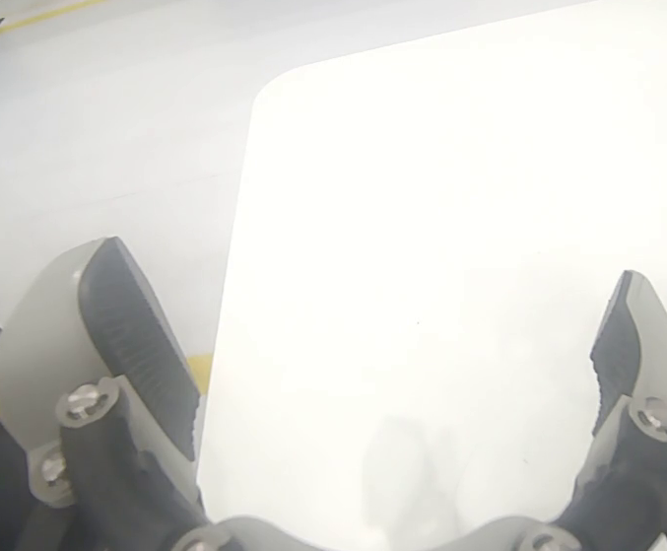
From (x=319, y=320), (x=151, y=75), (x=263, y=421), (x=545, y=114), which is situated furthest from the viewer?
(x=151, y=75)

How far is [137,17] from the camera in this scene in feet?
7.715

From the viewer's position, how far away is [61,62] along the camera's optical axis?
2284 mm

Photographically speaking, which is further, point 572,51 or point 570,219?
point 572,51

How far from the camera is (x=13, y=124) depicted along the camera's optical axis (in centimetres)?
205.7

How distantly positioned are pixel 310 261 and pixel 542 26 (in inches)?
11.80

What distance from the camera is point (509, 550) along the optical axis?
61 millimetres

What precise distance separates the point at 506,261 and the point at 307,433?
0.500ft

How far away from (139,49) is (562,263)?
234.5 centimetres

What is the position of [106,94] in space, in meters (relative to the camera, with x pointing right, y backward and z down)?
(-0.929, -1.985, -0.743)

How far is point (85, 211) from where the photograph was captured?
5.169 ft

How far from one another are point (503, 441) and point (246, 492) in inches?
5.23

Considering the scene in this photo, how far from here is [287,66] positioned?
1753 millimetres

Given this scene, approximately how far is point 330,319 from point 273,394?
5.5 centimetres

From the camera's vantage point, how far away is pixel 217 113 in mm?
1691

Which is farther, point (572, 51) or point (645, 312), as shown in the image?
point (572, 51)

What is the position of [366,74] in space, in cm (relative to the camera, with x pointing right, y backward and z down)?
(3.0, -42.4, -18.4)

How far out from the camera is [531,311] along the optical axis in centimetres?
25.7

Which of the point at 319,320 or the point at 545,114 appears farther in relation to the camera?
the point at 545,114

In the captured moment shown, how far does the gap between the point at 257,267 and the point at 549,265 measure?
19.3 centimetres

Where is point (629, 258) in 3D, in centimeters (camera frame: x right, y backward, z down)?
(17.1, -25.5, -0.9)

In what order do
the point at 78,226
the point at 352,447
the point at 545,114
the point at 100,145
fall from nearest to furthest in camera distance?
the point at 352,447 → the point at 545,114 → the point at 78,226 → the point at 100,145

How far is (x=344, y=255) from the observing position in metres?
0.320
